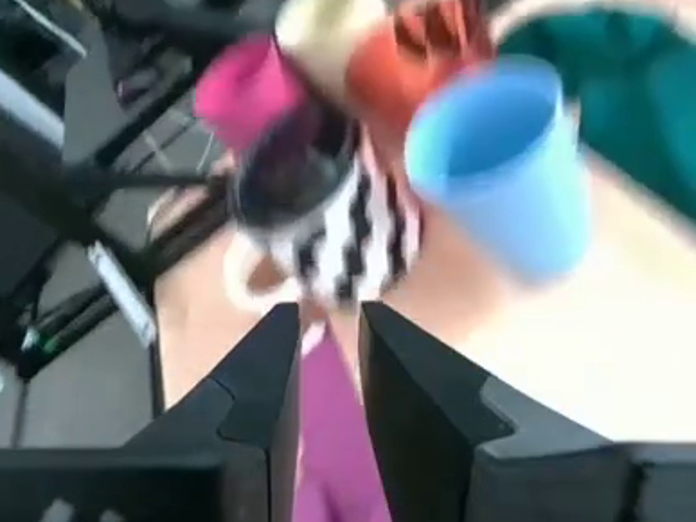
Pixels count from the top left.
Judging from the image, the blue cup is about 12 cm long.
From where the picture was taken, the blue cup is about 33 cm away.
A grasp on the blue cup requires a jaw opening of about 8 cm.
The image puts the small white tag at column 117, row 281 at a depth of 80 cm.
